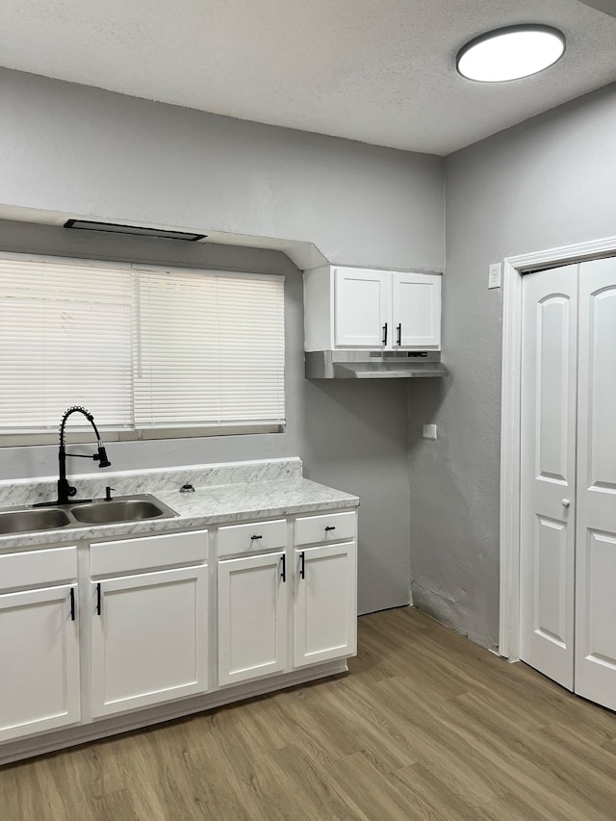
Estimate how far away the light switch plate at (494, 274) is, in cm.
331.8
